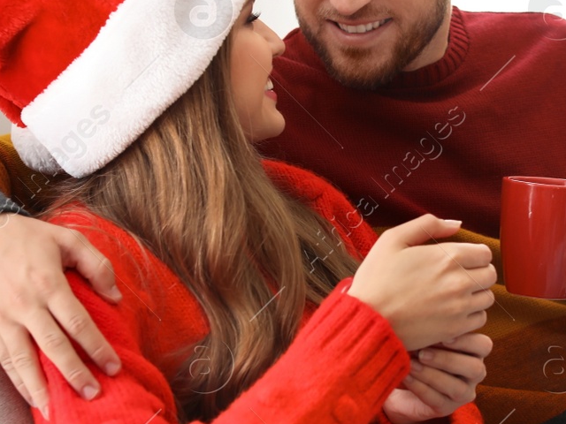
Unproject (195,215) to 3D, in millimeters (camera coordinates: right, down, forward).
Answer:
(-79, 3, 1014)

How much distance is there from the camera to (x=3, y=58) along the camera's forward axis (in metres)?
1.02

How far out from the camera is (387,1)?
52.7 inches

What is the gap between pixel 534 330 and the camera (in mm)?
1347

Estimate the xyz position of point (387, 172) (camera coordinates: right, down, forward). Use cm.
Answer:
(13, -5, 140)

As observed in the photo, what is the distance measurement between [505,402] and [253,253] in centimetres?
42

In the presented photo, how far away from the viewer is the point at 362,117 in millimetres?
1413

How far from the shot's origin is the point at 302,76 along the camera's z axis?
1434mm

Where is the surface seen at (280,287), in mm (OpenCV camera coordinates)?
(-1, 71, 1048)

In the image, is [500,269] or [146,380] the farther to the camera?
[500,269]

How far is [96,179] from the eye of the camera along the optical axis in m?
1.07

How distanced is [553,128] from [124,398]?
0.82 metres

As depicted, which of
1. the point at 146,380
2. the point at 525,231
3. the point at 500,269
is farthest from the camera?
the point at 500,269

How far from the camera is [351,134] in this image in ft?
4.61

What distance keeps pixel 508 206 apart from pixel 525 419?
1.18 ft

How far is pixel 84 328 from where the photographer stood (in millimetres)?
852

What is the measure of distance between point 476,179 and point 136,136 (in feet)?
1.84

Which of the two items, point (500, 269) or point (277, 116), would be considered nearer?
point (277, 116)

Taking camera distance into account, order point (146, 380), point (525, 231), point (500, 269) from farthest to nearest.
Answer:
point (500, 269) > point (525, 231) > point (146, 380)

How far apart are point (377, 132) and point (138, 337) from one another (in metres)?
0.56

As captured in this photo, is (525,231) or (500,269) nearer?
(525,231)

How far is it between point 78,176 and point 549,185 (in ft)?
1.46

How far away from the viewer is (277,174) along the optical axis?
1.21m
